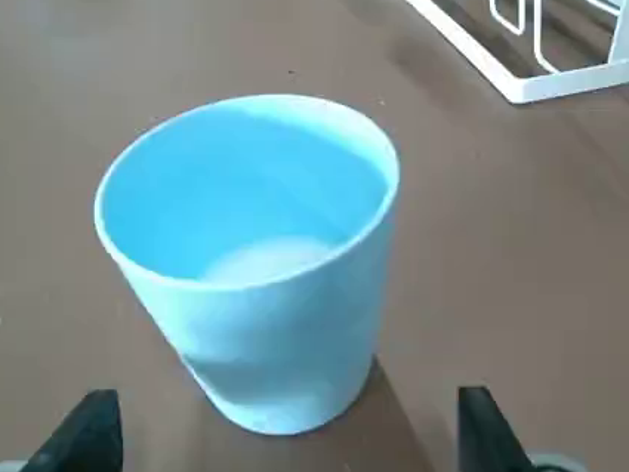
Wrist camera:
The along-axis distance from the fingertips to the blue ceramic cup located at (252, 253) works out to 0.041 m.
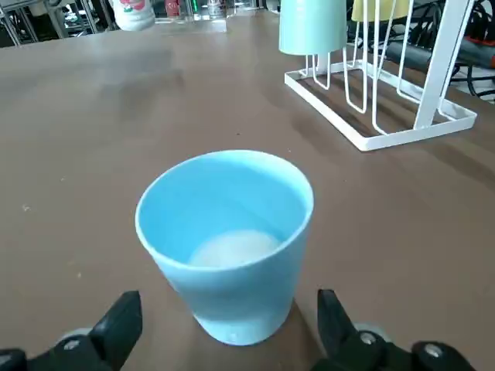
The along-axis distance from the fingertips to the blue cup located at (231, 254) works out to 0.015 m.
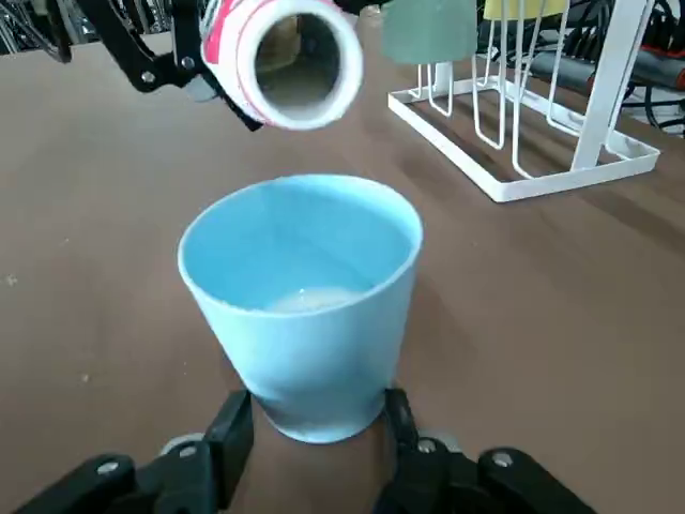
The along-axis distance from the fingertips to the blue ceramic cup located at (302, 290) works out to 0.022 m.
